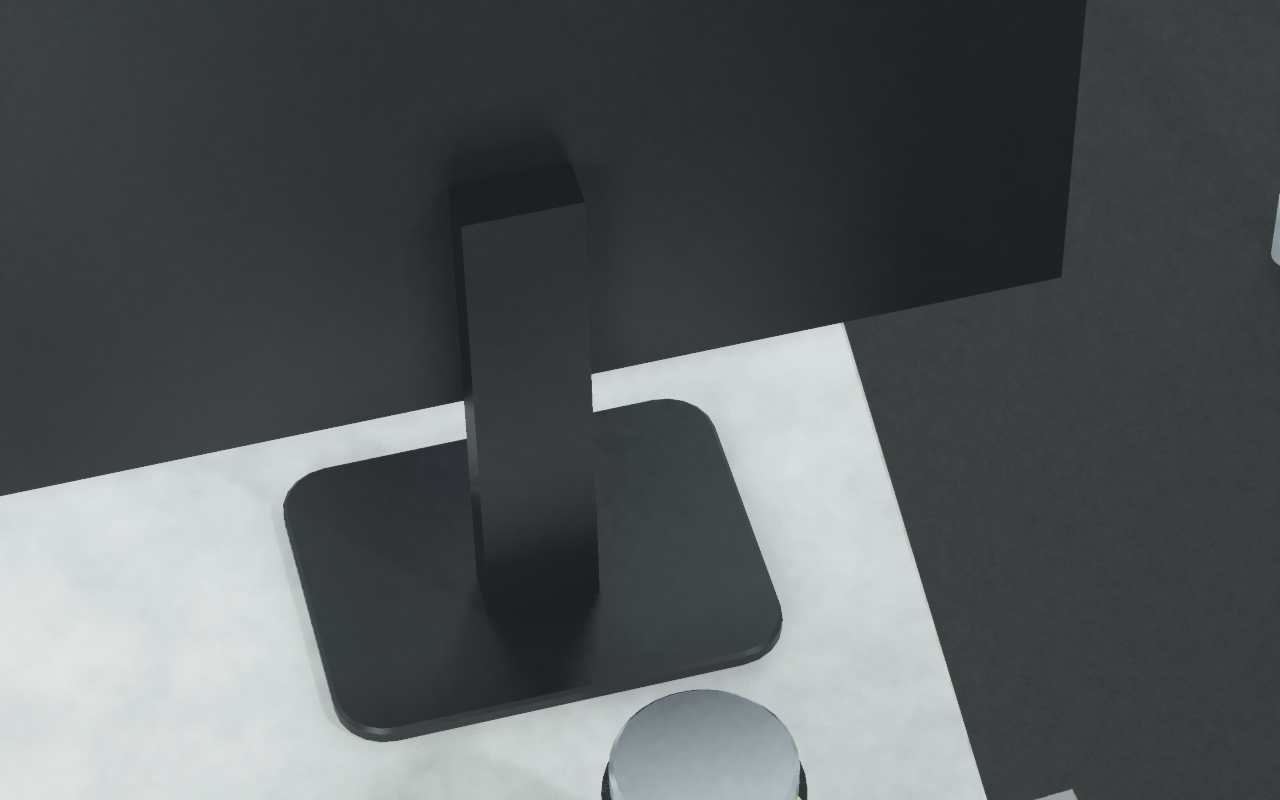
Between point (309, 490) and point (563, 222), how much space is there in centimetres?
30.1

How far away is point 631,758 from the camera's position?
5.582 feet

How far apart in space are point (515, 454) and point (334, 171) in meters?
0.191

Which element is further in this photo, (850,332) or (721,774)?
(850,332)

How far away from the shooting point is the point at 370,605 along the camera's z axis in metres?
1.939

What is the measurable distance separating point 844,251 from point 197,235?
30.7cm

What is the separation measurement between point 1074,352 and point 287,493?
3.486 ft

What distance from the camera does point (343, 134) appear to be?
171.0cm

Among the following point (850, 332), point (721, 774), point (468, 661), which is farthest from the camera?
point (850, 332)

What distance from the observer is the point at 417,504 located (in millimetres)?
1981

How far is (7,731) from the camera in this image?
1.905m

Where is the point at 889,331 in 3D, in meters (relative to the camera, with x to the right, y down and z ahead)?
(0.183, -0.050, 2.945)

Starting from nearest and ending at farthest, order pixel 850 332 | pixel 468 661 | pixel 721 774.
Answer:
pixel 721 774 → pixel 468 661 → pixel 850 332

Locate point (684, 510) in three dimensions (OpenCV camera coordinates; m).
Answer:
(0.022, 0.054, 1.976)

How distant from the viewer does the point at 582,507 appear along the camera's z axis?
6.204ft

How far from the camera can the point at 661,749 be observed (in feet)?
5.591

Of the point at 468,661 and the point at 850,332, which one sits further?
the point at 850,332

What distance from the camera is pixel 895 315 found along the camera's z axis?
2.955 m

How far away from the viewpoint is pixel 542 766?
1.887 meters

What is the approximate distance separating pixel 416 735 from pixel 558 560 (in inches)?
4.22

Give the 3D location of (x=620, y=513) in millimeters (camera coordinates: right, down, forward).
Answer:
(-10, 56, 1975)

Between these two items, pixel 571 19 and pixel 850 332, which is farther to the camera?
pixel 850 332

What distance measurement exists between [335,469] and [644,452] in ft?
0.504
